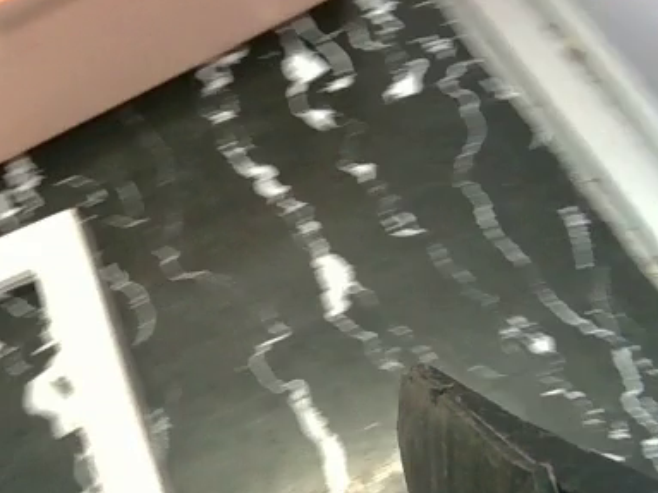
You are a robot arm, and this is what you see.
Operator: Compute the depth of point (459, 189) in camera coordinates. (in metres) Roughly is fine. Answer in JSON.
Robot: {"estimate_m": 0.33}
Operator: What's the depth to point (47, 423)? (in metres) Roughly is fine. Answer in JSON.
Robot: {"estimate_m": 0.30}
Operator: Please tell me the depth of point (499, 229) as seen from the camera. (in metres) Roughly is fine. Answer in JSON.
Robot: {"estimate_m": 0.32}
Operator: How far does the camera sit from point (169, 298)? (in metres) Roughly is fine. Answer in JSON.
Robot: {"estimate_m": 0.32}
